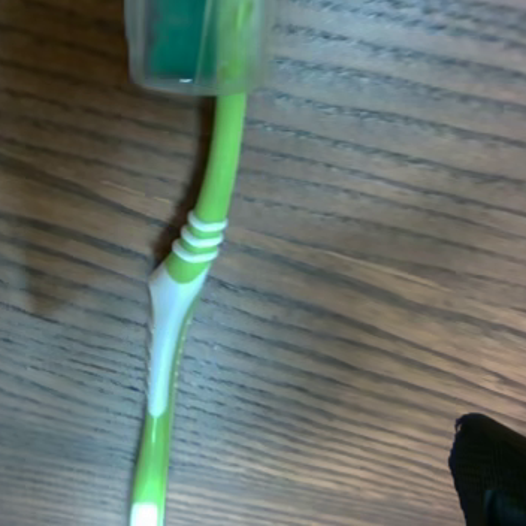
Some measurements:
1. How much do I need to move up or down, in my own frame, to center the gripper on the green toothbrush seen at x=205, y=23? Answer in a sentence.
In the gripper frame, the vertical correction needed to align with the green toothbrush seen at x=205, y=23 is 2.8 in up.
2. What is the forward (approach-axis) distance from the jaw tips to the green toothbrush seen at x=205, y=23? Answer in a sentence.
The forward offset of the green toothbrush seen at x=205, y=23 from the gripper's fingertips along the tool axis is 0.7 in.
